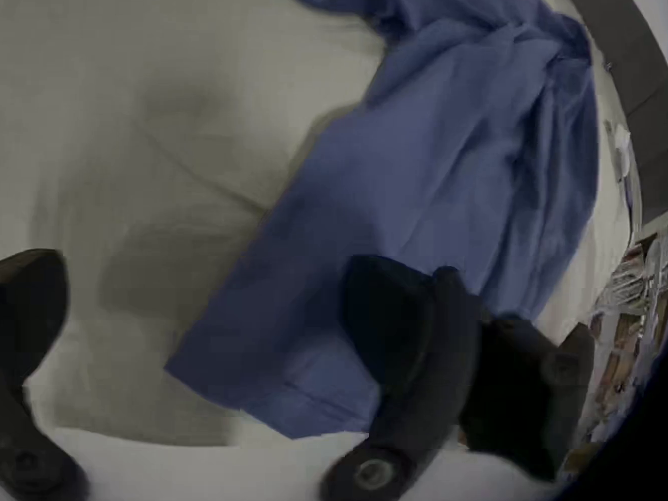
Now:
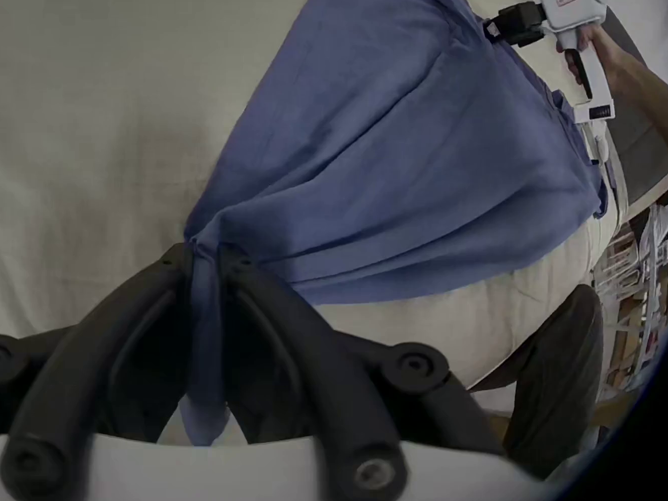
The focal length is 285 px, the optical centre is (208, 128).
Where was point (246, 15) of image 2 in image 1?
[216, 6]
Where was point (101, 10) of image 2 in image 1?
[38, 12]
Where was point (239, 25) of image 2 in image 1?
[203, 22]
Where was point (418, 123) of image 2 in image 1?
[442, 159]
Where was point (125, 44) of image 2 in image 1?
[55, 57]
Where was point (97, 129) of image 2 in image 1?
[12, 177]
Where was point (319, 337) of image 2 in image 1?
on the gripper
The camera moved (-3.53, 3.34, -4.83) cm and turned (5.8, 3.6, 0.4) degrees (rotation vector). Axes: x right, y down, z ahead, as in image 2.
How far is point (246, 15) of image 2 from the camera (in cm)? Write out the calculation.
In image 1: (216, 6)
Lens distortion: too large to triangulate
Depth by eye ≈ 21.1 cm
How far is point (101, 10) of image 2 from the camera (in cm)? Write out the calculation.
In image 1: (38, 12)
Lens distortion: too large to triangulate
Depth by eye ≈ 20.1 cm
